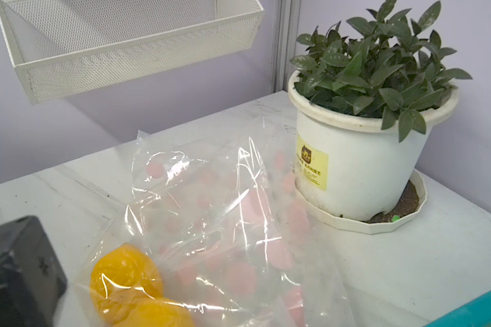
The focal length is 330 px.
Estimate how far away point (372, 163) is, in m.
0.34
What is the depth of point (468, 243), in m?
0.37
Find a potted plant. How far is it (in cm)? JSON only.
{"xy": [369, 88], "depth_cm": 28.9}
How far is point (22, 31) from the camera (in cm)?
45.8
